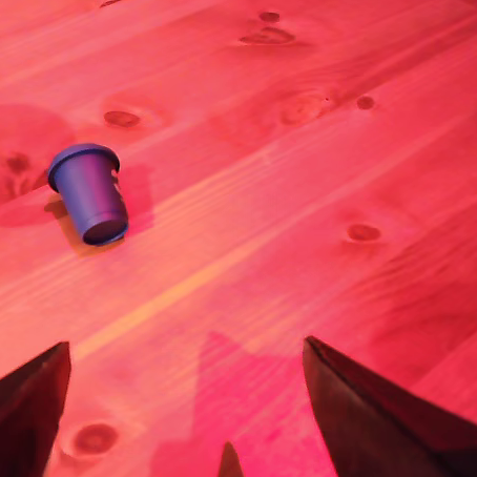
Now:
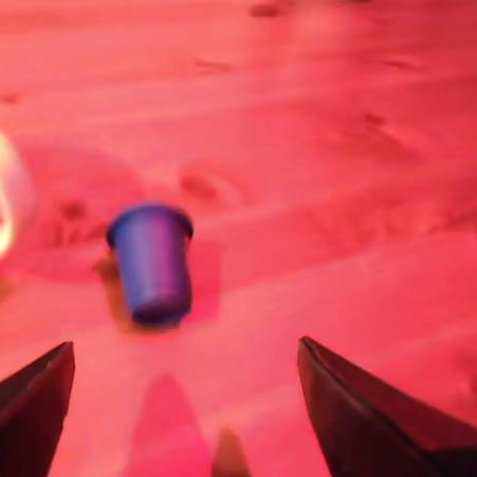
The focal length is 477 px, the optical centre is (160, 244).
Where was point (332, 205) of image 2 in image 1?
[237, 110]
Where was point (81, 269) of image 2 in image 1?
[36, 213]
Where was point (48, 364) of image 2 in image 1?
on the gripper
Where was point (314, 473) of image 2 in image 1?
[235, 320]
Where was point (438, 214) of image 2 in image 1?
[326, 98]
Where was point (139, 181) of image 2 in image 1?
[68, 125]
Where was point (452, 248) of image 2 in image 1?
[337, 126]
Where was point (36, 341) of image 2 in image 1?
[14, 277]
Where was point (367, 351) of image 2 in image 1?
[270, 226]
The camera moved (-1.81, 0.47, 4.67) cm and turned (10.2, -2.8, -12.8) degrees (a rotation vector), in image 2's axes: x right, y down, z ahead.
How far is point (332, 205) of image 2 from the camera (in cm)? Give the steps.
Match in image 1: (237, 110)
Lens distortion: small
With the camera's turn undone = (237, 110) rotated by (-10.2, 2.8, 12.8) degrees = (276, 219)
Shift in x = 276 − 332 = -56 px
Pixels from centre = 276 − 160 = 116 px
Depth = (focal length × move right − pixels from centre × move ahead) ÷ shift = (477 × (-1.81) − 116 × 4.67) ÷ (-56) = (-863.37 − 541.72) ÷ (-56) = -1405.09 ÷ (-56) = 25.1 cm
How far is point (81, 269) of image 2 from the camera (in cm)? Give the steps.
Match in image 1: (36, 213)
Lens distortion: small
With the camera's turn undone = (36, 213) rotated by (-10.2, 2.8, 12.8) degrees = (61, 273)
Shift in x = 61 − 81 = -20 px
Pixels from centre = 61 − 160 = -99 px
Depth = (focal length × move right − pixels from centre × move ahead) ÷ shift = (477 × (-1.81) − (-99) × 4.67) ÷ (-20) = (-863.37 − (-462.33)) ÷ (-20) = -401.04 ÷ (-20) = 20.1 cm
